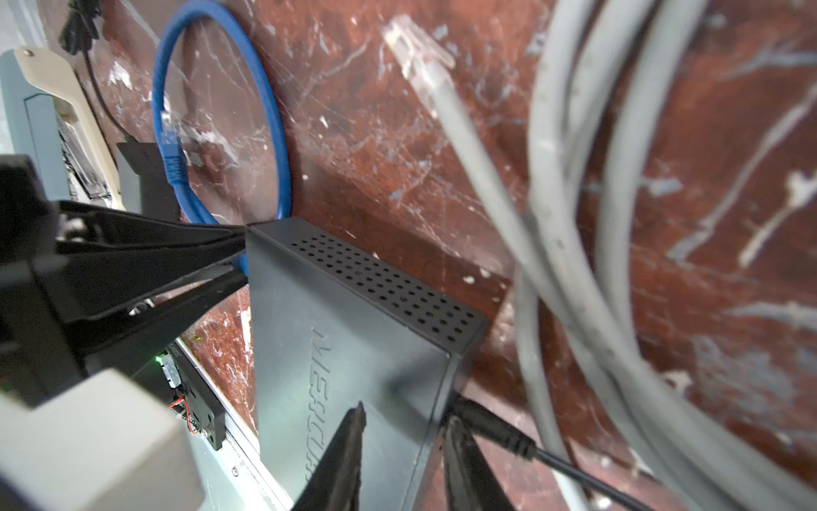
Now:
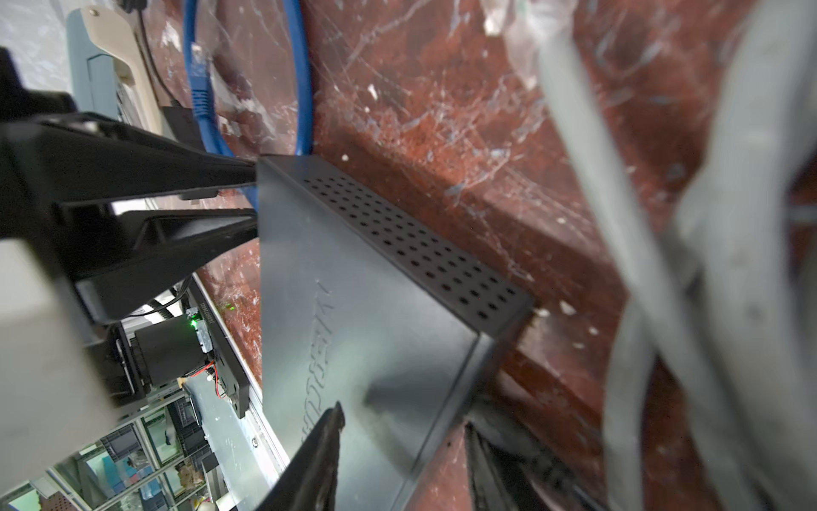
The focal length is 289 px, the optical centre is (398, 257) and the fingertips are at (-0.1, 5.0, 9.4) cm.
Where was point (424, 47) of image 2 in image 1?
[361, 87]
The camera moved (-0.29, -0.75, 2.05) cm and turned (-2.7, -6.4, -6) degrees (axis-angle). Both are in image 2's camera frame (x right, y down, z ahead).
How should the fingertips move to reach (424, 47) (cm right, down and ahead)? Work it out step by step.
Same point in image 1: (361, 87)
Lens distortion: small
Corrected for the turn = (361, 87) rotated by (2.7, 6.4, 6) degrees = (412, 68)
Shift in y = 68 - 47 = 21 px
Pixels from centre = 68 - 257 = -189 px
Depth = (focal length × move down - pixels from centre × move ahead) / shift = (289 × (-0.75) - (-189) × 2.05) / 21 = (-216.75 - (-387.45)) / 21 = 170.7 / 21 = 8.1 cm
Right of the camera ≈ 0.7 cm
Down from the camera ≈ -5.5 cm
From the fingertips = (right, down, depth) - fingertips = (0.7, -5.5, 8.1) - (-0.1, 5.0, 9.4) = (0.8, -10.5, -1.3) cm
Between the fingers? no
